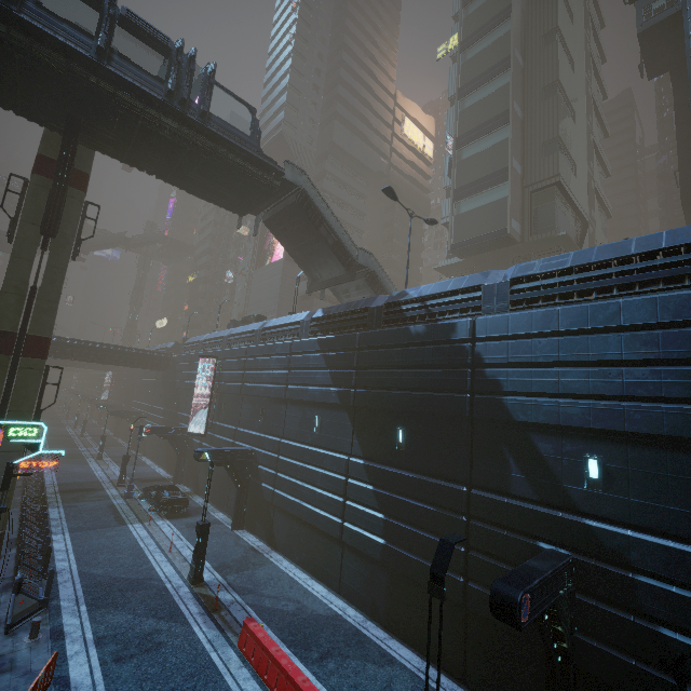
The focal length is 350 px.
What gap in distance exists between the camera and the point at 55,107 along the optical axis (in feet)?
50.8

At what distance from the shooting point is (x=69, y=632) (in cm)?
1158

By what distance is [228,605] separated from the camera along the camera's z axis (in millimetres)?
13898

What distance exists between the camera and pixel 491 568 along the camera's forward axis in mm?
10703

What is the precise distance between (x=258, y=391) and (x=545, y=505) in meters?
17.8

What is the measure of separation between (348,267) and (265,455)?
44.1 feet

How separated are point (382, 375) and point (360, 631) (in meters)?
9.82

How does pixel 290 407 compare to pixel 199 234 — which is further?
pixel 199 234

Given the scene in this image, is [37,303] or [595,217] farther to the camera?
[595,217]

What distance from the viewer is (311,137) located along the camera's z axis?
171 feet

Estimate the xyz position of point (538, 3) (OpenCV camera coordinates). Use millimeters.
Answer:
(19628, -34803, 35188)

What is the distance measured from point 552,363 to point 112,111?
20.5 m

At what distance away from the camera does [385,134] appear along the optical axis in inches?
2276

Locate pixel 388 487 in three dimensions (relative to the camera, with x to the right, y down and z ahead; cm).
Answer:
(175, 581, 1414)

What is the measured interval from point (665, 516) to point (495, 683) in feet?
23.2

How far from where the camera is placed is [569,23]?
118 feet

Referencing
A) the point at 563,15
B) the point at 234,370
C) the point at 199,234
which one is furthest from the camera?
the point at 199,234

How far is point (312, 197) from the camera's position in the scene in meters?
21.8

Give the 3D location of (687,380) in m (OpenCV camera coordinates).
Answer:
(8.18, 0.84, 8.27)

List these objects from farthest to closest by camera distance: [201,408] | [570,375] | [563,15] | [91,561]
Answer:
[563,15] → [201,408] → [91,561] → [570,375]

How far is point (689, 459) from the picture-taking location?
321 inches

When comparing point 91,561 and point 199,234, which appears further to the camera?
point 199,234

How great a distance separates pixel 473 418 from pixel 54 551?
20.7 metres
